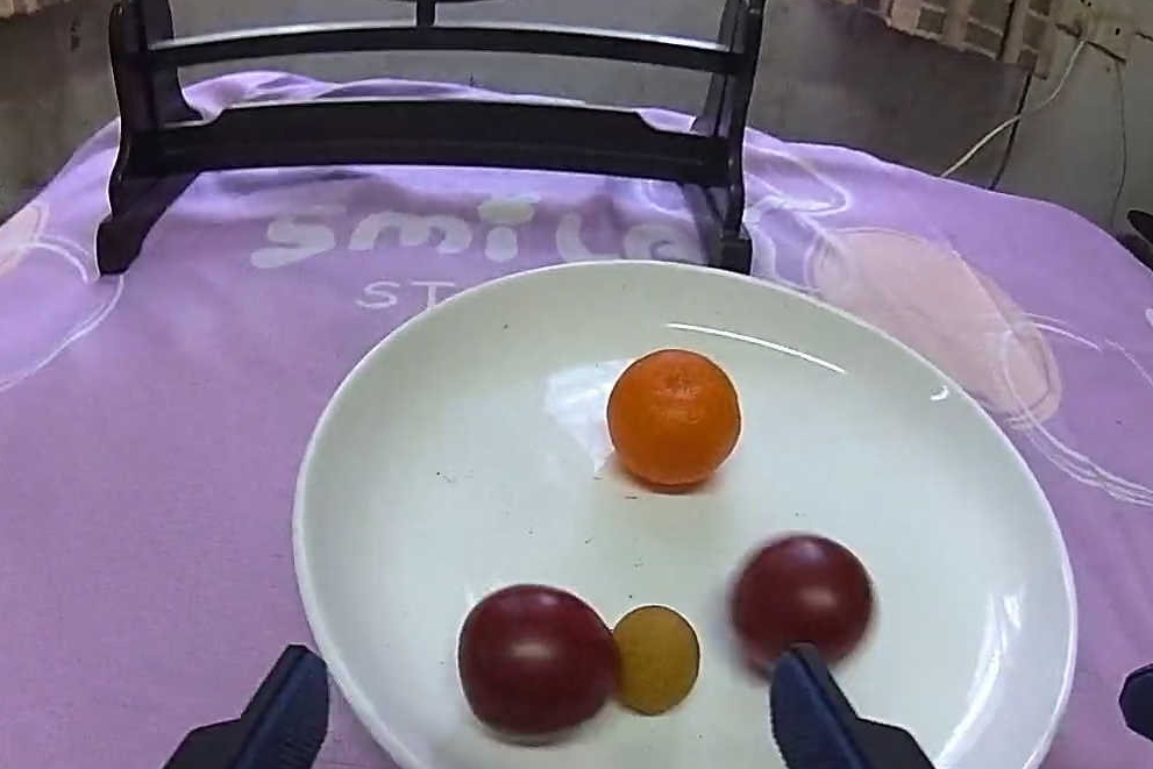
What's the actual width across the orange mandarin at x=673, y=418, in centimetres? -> About 4.6 cm, judging by the image.
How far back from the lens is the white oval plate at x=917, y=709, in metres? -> The depth is 0.191 m.
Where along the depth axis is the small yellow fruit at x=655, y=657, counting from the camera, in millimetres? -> Maybe 181 mm.
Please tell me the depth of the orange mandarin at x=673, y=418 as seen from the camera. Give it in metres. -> Approximately 0.229 m.
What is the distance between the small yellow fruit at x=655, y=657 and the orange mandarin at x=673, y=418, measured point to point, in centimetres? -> ~8.2 cm
